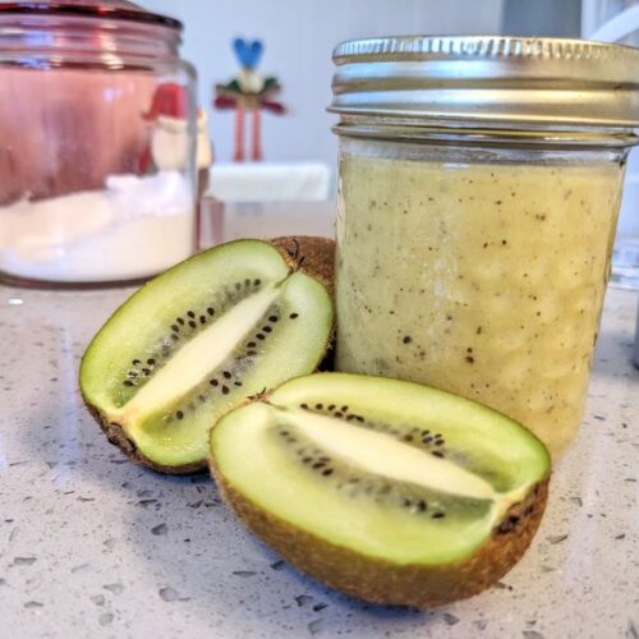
the small figurine at (x=248, y=97) depth from viewpoint (cm) = 155
true width of the small figurine at (x=248, y=97) (cm) = 9
estimated width of the kiwi half lying flat at (x=382, y=486) (cm) = 4
the kiwi half lying flat at (x=382, y=486) longest dimension (cm) = 6
the kiwi half lying flat at (x=382, y=486) observed depth (cm) = 22
